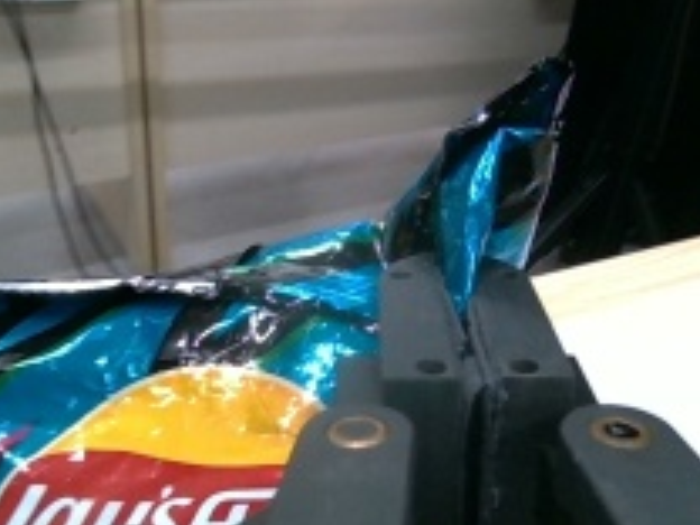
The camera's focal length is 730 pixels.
**What is the depth value of the surface at (68, 62)? [feet] No need to be exact. Digits only.**
4

**Check whether the distance from the camera to the surface at (180, 119) exceeds 10 ft. (Y/N)**
N

**how far the surface at (68, 62) from the surface at (674, 132)
[feet] No need to be exact. Digits only.**
4

**How far away does the surface at (307, 122) sit from the point where this was shot? [feet] No need to be exact. Digits only.**
5

**Need to know the nearer one: the surface at (681, 297) or the surface at (674, 132).**
surface at (681, 297)

**depth of the surface at (79, 210)
[feet] No need to be exact. Digits only.**
5

**what is distance of the surface at (654, 169) to the camera
[feet] No need to be exact. Digits only.**
5

